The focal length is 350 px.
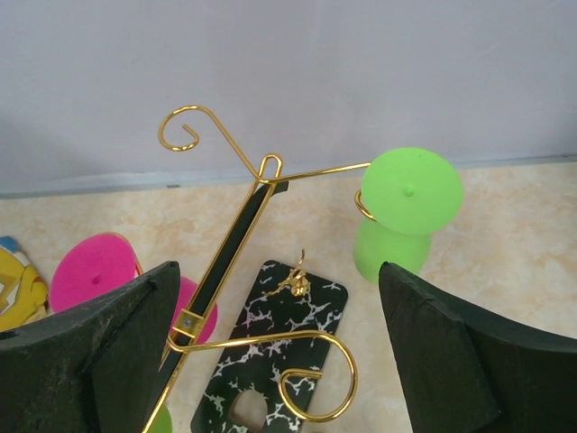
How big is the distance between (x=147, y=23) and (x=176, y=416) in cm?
51.4

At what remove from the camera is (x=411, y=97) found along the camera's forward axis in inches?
18.69

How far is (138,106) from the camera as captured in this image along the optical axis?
52.1 cm

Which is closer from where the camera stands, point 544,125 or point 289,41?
point 289,41

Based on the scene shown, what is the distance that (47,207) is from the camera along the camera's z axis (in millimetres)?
714

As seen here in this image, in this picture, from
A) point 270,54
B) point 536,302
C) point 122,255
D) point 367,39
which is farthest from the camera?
point 536,302

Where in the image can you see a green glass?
(410, 193)

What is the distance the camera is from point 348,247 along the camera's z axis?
553 millimetres

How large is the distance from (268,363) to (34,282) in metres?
0.45

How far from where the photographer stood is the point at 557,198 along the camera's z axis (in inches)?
20.49

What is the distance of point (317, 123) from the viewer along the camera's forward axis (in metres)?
0.53

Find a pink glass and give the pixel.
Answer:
[91, 271]

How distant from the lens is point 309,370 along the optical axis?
47.3 centimetres

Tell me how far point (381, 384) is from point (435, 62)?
1.360 feet

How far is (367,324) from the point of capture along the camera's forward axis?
1.647 feet

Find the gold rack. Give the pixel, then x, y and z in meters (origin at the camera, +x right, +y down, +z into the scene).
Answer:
(230,238), at (-0.047, 0.016, 0.287)

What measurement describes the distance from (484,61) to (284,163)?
33.7cm

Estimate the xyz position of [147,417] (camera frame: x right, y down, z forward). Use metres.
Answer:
(-0.046, 0.065, 0.115)

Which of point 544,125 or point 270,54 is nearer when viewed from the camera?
point 270,54

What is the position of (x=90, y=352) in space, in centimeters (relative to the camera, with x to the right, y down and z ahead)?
(-4.5, 3.0, 7.9)
